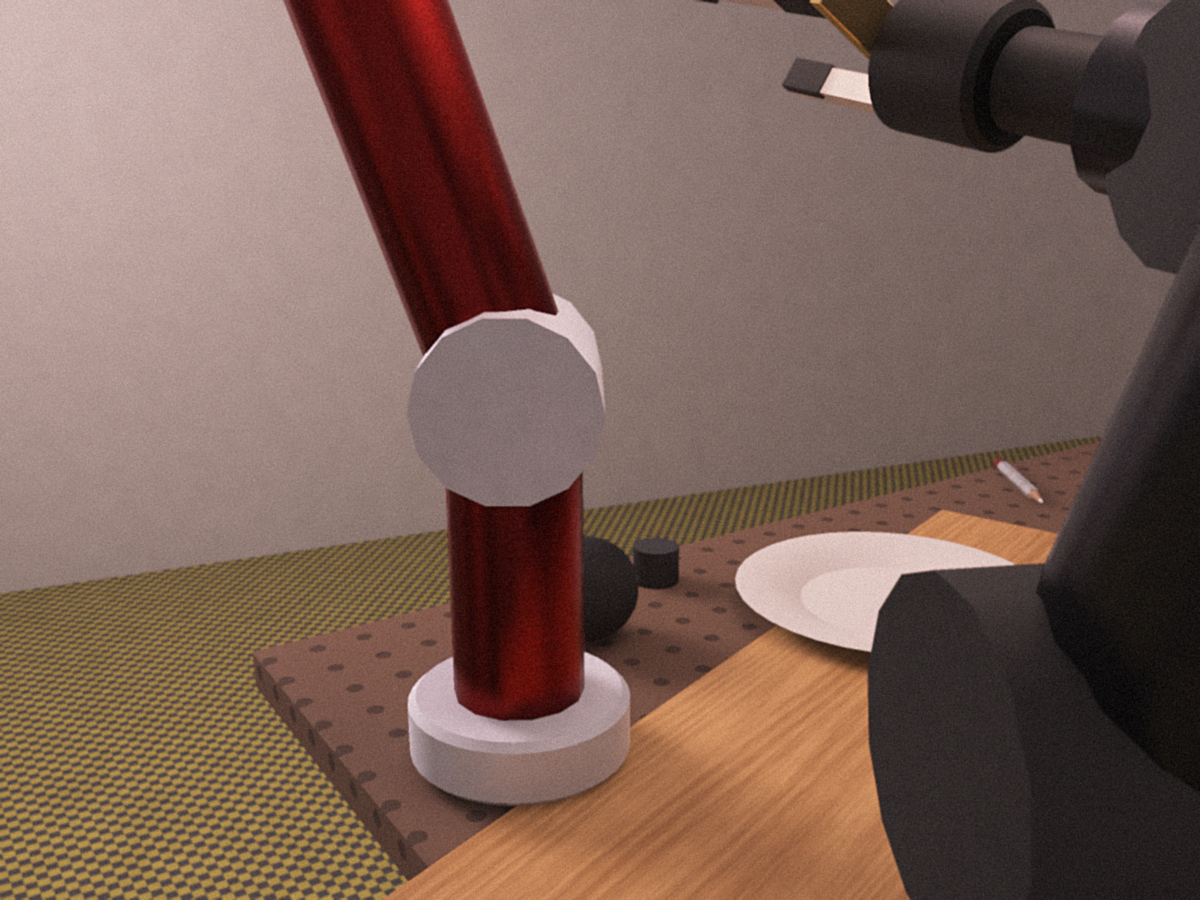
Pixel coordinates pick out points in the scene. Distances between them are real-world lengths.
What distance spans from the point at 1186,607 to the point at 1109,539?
1.9 cm

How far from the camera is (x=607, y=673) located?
63.7cm

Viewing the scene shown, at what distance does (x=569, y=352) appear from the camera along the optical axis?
52.2cm

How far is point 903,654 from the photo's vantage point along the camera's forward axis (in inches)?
11.78

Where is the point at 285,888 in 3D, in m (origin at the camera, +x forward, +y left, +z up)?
(1.859, 0.493, -0.687)

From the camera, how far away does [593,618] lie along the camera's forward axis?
0.729 metres

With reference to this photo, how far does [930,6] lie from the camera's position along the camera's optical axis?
487 mm

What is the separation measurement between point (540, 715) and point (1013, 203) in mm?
3698

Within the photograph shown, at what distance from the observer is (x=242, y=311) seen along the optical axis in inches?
118.98

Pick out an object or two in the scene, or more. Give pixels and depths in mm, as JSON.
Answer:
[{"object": "pencil", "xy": [1017, 479], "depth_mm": 1051}]

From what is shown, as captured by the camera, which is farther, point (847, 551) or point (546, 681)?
point (847, 551)

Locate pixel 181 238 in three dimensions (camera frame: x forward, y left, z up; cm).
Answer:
(292.0, 103.0, 52.0)

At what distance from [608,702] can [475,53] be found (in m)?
2.752

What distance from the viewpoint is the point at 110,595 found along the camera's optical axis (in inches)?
116.42

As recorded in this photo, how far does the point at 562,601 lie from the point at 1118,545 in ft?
1.235

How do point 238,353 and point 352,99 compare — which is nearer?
point 352,99

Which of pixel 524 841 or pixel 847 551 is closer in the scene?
pixel 524 841

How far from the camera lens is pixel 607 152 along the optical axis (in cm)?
329.4
